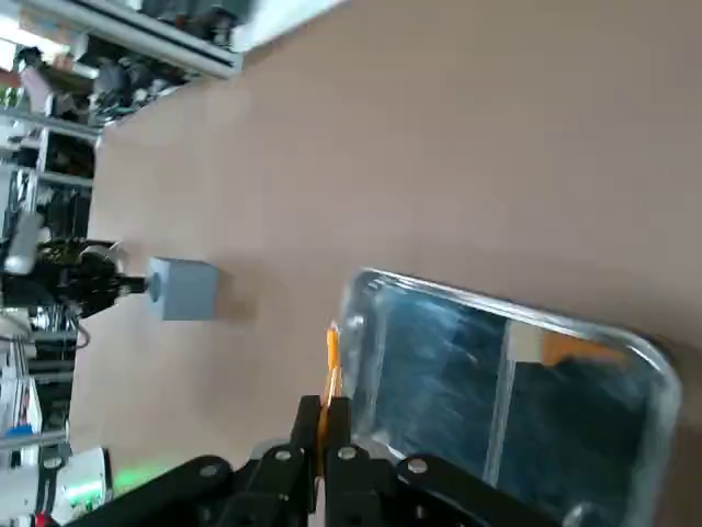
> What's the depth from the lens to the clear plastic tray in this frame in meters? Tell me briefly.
0.357 m, roughly.
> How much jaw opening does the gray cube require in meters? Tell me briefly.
About 0.108 m, judging by the image.
